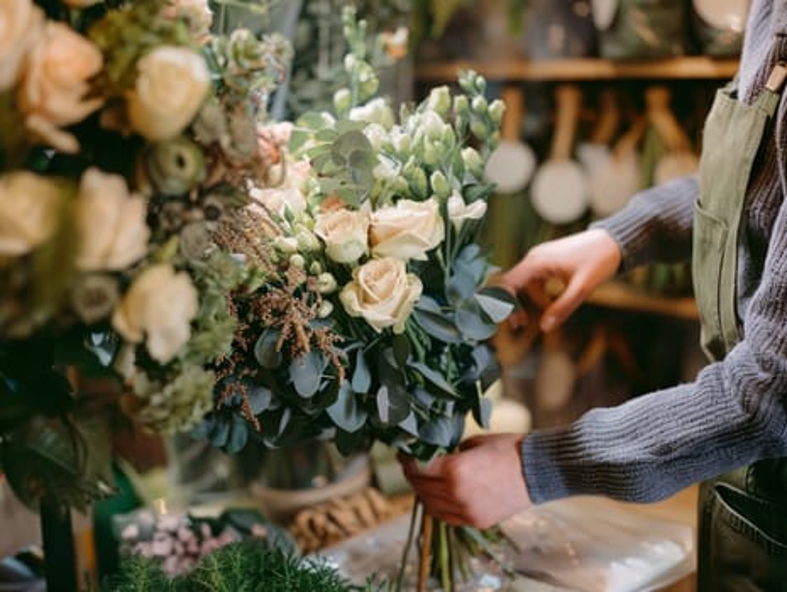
(1) So how far is the round white flower seen at [60, 85] from the flower arrangement seen at [364, 274]?
Solution: approx 0.35 m
(2) i need the depth for the round white flower seen at [60, 85]
Solution: About 1.03 m from the camera.
(3) What's the camera's distance to the point at [613, 457]?
Solution: That's 1.36 m.
